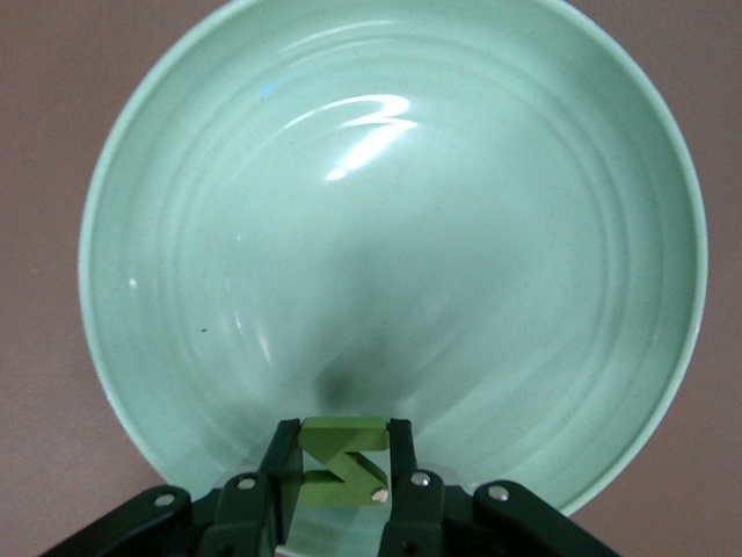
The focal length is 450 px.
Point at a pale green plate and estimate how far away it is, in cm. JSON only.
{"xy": [421, 211], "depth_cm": 15.7}
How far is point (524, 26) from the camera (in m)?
0.131
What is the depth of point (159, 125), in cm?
13.6
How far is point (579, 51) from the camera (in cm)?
13.1
